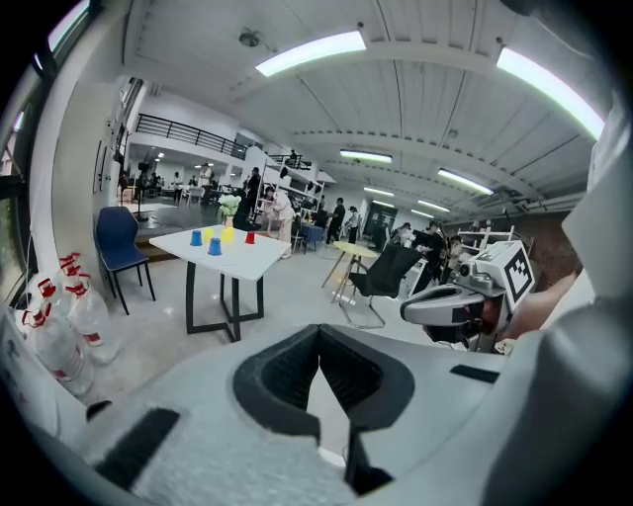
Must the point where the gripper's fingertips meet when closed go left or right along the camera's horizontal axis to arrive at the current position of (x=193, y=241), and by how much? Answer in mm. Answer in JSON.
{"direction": "left", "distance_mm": 675}

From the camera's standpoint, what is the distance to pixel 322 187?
172.21 inches

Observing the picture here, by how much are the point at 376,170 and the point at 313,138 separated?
2.21m

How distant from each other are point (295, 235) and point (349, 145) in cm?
259.9

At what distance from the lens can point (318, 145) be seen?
3642 millimetres

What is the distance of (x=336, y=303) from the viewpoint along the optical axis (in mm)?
1878

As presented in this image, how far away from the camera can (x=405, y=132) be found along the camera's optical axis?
204.7cm

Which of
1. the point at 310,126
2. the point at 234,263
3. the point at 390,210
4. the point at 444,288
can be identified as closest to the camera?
the point at 444,288

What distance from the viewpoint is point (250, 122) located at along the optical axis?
249.9cm

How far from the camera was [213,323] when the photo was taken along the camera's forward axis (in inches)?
40.88

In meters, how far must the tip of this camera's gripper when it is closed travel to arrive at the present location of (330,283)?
2.34

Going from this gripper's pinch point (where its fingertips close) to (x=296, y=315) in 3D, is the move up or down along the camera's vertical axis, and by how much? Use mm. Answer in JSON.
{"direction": "down", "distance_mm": 616}

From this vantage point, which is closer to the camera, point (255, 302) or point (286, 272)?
point (255, 302)

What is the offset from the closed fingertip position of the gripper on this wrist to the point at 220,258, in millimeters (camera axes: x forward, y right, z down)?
(541, -474, -21)

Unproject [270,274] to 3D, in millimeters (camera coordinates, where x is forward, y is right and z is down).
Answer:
(2160, -683, 335)

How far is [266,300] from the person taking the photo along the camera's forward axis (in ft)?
5.17

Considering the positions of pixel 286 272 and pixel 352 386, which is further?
pixel 286 272

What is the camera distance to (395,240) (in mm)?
4242

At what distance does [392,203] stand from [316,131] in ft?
11.58

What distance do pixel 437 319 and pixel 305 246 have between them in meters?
3.34

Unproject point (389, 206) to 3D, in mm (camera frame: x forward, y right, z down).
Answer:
(4922, 2608, -1645)

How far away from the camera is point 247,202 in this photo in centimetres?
309.6

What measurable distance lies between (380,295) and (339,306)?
584mm

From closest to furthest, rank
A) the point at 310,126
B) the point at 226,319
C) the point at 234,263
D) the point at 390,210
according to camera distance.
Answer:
the point at 234,263 → the point at 226,319 → the point at 310,126 → the point at 390,210

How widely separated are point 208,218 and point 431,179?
243.27 inches

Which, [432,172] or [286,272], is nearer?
[286,272]

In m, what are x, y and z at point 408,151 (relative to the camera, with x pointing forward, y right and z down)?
(2.582, 2.013, -2.185)
